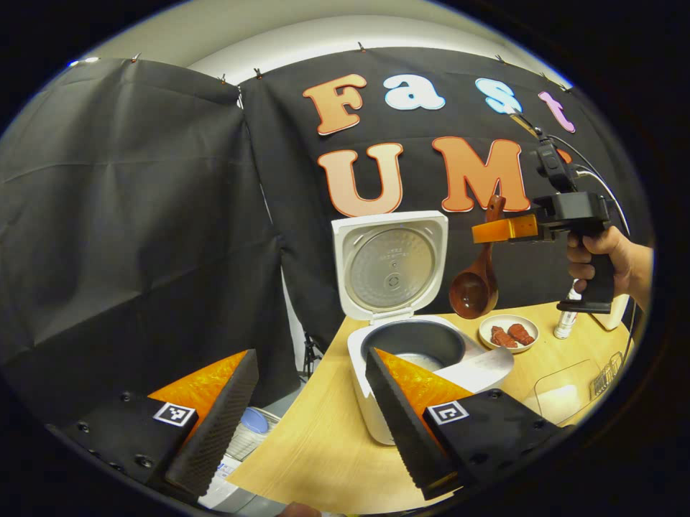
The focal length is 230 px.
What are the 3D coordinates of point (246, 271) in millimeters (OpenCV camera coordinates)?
(-371, 55, 817)

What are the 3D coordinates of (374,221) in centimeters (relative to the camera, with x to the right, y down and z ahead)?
(5.2, -7.3, 39.9)

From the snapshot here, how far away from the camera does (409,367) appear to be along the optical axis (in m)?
0.115

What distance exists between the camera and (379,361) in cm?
12.4

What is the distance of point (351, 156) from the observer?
80.6 cm

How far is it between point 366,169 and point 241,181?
49.3cm

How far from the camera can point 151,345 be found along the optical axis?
399mm

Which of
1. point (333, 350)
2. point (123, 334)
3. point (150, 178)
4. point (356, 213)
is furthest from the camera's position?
point (356, 213)

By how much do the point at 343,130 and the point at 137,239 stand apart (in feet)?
2.707

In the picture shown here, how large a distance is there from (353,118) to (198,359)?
1.130 m

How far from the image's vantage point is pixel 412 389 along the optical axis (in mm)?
92

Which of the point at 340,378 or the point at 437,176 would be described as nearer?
the point at 340,378

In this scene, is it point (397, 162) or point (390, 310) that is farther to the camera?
point (397, 162)

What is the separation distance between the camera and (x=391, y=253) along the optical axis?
44.9 cm

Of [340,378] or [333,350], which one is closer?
[340,378]

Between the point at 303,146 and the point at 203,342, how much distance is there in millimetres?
933

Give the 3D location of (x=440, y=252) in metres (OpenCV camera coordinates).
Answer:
(0.204, -0.014, 0.461)

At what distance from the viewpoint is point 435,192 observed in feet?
2.437

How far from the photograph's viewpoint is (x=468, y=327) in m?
0.663

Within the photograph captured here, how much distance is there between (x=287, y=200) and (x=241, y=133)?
0.422 metres

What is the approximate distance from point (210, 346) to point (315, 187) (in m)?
0.805

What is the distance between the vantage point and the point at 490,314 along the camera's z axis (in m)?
0.703

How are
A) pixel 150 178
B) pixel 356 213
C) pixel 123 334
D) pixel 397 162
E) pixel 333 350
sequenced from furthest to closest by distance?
pixel 356 213 → pixel 397 162 → pixel 333 350 → pixel 150 178 → pixel 123 334
